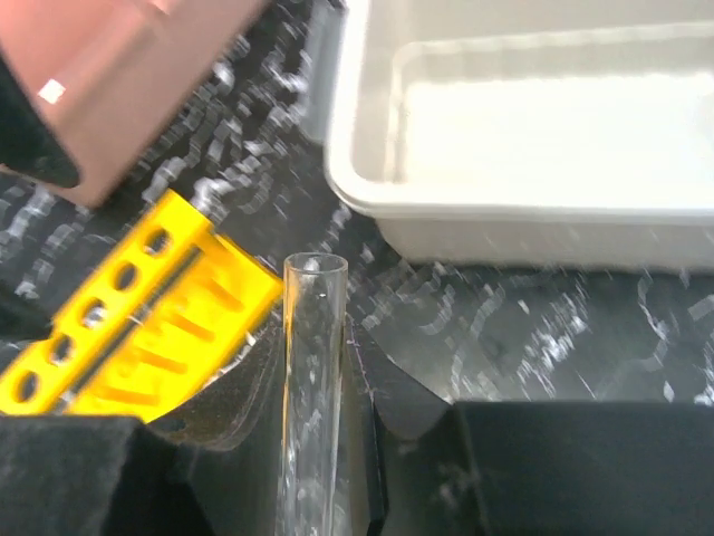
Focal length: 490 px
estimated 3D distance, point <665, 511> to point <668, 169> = 40.8cm
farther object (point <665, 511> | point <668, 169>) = Point <668, 169>
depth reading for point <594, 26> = 37.4cm
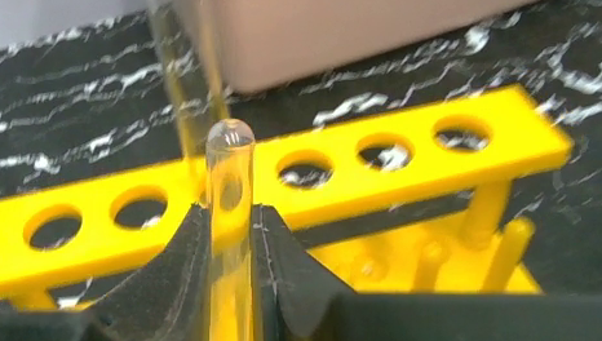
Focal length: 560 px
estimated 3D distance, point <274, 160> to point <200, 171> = 2.9cm
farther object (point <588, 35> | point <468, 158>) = Point <588, 35>
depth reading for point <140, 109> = 38.6cm
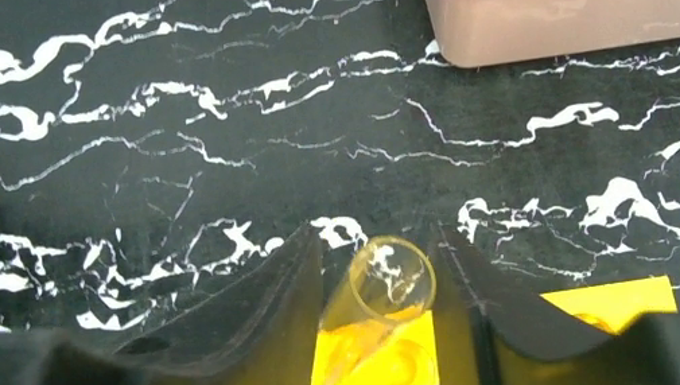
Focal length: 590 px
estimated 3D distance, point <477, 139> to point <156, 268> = 18.3cm
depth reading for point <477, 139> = 31.7cm
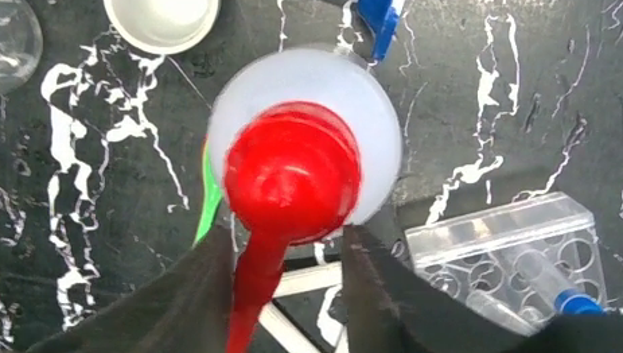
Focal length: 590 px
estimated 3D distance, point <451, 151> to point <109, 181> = 16.4cm
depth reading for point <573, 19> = 25.6cm
